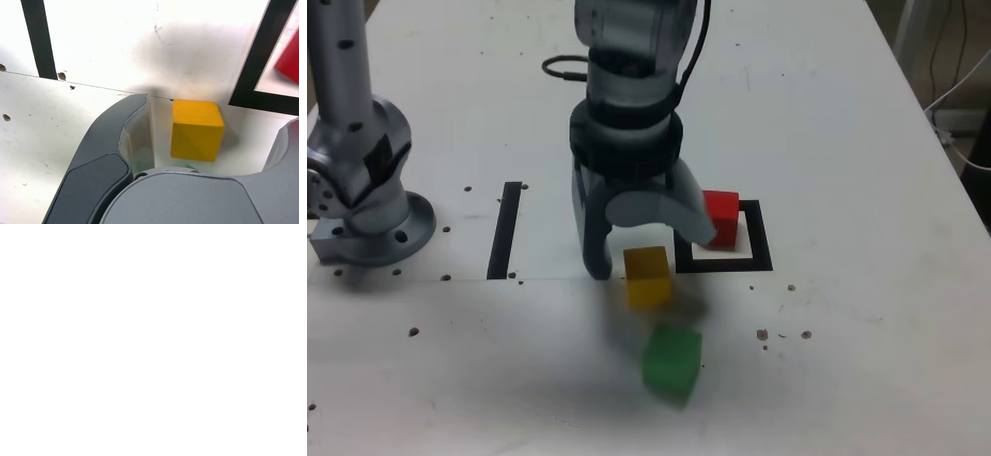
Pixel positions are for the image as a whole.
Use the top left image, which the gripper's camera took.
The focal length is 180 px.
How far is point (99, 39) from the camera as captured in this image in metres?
0.157

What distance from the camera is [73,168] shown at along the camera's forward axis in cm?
7.1

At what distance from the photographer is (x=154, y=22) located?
145 millimetres

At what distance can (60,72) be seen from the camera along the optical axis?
0.178 m

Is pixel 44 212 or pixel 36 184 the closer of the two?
pixel 36 184

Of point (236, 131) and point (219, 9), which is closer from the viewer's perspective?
point (219, 9)

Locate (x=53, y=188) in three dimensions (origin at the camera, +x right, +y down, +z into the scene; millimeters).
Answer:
(-152, 122, 288)

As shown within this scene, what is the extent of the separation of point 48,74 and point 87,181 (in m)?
0.152

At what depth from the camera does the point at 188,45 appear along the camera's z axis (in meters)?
0.150

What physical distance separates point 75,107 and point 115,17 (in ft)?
0.340

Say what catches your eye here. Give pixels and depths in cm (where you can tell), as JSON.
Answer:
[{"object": "strip", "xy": [39, 37], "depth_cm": 16.2}, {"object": "red cube", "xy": [289, 61], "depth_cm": 14.4}, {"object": "yellow cube", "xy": [196, 131]}]

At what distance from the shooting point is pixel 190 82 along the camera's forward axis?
16.7cm

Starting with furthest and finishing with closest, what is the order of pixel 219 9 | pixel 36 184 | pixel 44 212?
pixel 44 212, pixel 36 184, pixel 219 9

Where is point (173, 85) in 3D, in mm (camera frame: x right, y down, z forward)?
(23, -25, 170)

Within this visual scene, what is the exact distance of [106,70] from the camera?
0.171m

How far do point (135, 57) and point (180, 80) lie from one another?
0.045 metres

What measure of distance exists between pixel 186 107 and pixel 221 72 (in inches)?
1.72

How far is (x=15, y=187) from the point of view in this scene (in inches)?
11.82
